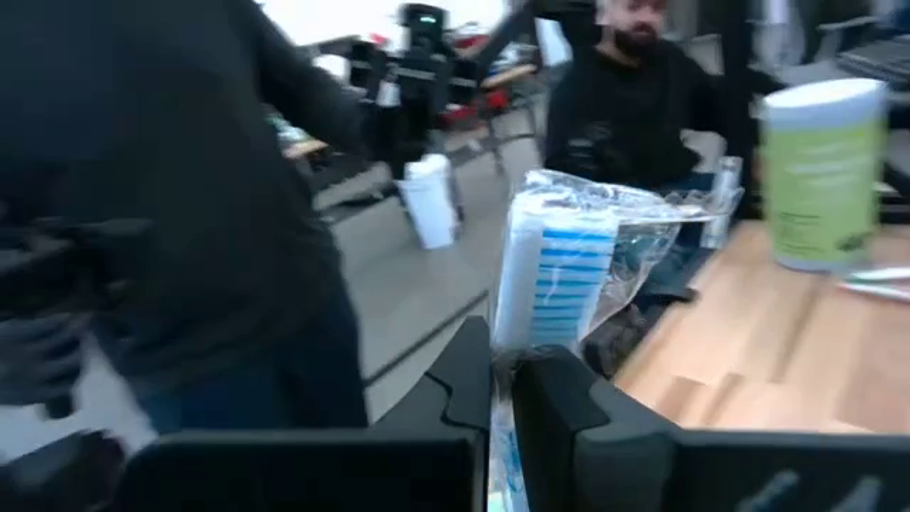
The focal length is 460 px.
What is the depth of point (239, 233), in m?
0.649
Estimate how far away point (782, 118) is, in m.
0.535
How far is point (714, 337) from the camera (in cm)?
52.5
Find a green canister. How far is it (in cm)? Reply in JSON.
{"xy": [822, 115], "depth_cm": 50.6}
